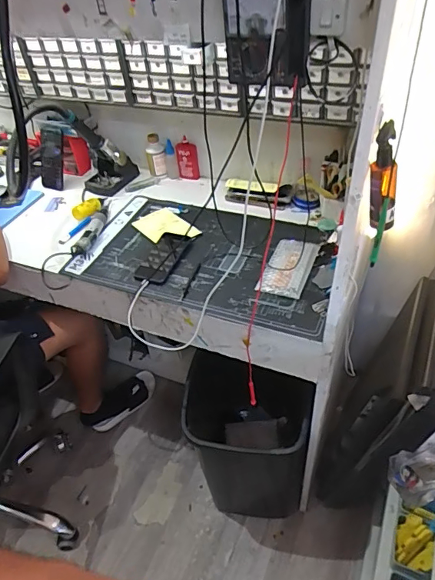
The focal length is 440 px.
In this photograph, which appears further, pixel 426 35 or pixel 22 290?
pixel 22 290

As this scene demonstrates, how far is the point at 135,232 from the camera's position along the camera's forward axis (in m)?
1.063

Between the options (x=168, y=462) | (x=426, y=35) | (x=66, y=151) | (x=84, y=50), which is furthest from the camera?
(x=168, y=462)

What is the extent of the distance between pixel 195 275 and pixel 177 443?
77.6cm

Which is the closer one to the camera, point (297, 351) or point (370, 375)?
point (297, 351)

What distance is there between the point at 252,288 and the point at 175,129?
0.477 metres

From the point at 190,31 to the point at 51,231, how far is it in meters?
0.637

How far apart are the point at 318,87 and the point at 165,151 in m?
0.485

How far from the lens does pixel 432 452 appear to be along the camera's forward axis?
100.8 centimetres

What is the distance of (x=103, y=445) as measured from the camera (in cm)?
150.6

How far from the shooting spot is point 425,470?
37.70 inches

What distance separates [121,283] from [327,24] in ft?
1.975

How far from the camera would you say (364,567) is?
1.195 meters

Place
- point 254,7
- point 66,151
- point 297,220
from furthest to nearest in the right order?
point 66,151 > point 297,220 > point 254,7

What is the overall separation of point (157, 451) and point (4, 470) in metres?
0.544

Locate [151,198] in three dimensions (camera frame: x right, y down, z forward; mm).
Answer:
(-175, -242, 1169)

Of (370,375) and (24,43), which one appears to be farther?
(370,375)

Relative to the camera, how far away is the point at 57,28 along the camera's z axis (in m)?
0.744

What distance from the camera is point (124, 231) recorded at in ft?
3.513

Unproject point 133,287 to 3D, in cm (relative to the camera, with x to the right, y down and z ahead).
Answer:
(-17.5, -0.6, 92.2)

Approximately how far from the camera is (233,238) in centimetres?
103.2

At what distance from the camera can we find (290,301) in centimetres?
87.0

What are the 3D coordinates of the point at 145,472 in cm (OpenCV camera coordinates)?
(-23.6, 60.0, 145.6)
